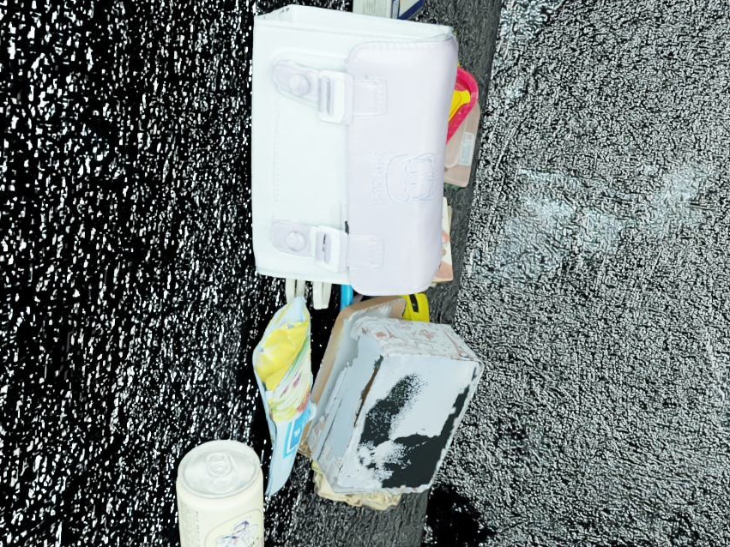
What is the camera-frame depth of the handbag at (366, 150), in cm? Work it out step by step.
Opposite edges: (353, 13), (355, 290)
Real size across the view: about 21.0 cm
Size in the image = sqrt((355 - 353)^2 + (290 - 13)^2) = 277 px
Focal length: about 790 px
Depth = focal length * real size / size in the image = 790 * 21.0 / 277 = 59.9 cm
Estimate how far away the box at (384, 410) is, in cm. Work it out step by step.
Opposite edges: (422, 322), (358, 493)
Real size across the view: about 20.1 cm
Size in the image = sqrt((422 - 358)^2 + (493 - 322)^2) = 183 px
Depth = focal length * real size / size in the image = 790 * 20.1 / 183 = 86.8 cm
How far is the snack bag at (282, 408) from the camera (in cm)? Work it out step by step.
Opposite edges: (277, 311), (285, 484)
Real size across the view: about 16.0 cm
Size in the image = sqrt((285 - 277)^2 + (484 - 311)^2) = 173 px
Depth = focal length * real size / size in the image = 790 * 16.0 / 173 = 73.1 cm
